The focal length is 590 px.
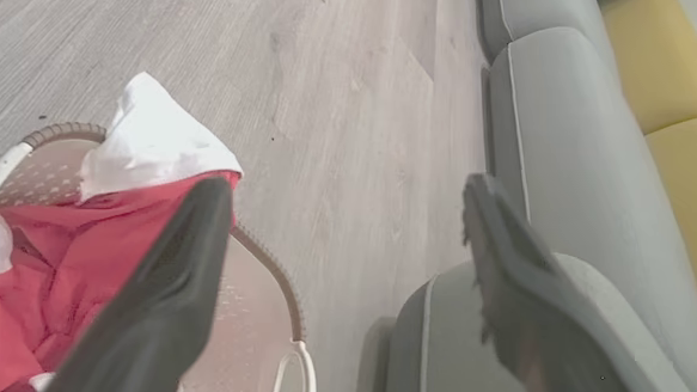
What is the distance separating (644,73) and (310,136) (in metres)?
1.860

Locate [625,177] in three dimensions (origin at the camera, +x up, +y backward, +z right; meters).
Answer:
(0.044, -1.359, 0.650)

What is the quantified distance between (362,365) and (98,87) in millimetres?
532

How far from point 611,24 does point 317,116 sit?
83.42 inches

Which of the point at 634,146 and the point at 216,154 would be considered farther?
the point at 634,146

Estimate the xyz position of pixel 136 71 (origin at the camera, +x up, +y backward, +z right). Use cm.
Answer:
(15.2, -69.8, -25.8)

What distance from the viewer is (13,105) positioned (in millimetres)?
564

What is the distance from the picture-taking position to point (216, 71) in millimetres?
828

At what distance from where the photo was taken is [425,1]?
5.669ft

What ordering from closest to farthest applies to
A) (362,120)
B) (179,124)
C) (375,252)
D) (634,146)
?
(179,124) → (375,252) → (362,120) → (634,146)

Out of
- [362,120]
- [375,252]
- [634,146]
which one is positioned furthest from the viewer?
[634,146]

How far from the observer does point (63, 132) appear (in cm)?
42.9

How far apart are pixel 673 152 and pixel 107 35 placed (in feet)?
6.436

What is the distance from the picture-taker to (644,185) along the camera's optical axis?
4.664ft

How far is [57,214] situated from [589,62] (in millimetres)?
1592

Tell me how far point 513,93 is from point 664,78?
87.5cm

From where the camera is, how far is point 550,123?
5.158 feet

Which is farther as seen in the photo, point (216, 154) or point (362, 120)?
point (362, 120)

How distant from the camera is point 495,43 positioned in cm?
205.6

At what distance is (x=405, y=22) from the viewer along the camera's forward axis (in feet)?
5.061

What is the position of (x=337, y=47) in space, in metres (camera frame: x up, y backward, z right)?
(0.303, -1.157, -0.025)

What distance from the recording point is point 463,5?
2095mm
